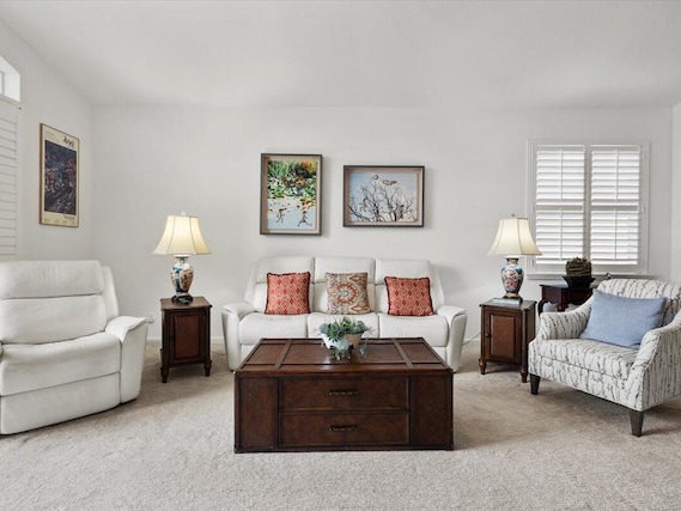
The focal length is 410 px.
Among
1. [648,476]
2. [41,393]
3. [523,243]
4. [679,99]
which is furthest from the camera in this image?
[679,99]

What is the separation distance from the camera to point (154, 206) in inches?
182

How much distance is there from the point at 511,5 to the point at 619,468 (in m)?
3.14

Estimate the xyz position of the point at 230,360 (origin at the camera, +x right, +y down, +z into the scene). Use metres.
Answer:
(-0.97, 0.93, 3.66)

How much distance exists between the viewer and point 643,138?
4574mm

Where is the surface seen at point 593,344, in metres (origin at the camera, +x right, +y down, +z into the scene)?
(1.75, 0.61, 2.85)

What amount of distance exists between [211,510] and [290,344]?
4.11 ft

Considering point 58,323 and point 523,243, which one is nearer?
point 58,323

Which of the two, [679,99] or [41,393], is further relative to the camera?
[679,99]

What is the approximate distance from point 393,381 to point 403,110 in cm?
331

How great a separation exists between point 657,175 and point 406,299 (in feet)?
10.7

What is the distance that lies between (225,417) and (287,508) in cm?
108

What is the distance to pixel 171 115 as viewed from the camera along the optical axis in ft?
15.1

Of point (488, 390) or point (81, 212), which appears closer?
point (488, 390)

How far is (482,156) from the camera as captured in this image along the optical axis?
15.1 ft

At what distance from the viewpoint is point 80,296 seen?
3161 millimetres

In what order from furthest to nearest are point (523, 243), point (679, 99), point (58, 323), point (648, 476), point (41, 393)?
point (679, 99) → point (523, 243) → point (58, 323) → point (41, 393) → point (648, 476)

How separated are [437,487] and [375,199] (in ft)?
10.5

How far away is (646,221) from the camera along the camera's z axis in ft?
15.0

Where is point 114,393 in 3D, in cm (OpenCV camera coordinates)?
(-151, 92, 278)

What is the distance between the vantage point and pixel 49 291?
3.02 metres

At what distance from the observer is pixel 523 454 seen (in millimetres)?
2199

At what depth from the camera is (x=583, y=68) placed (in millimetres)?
3797
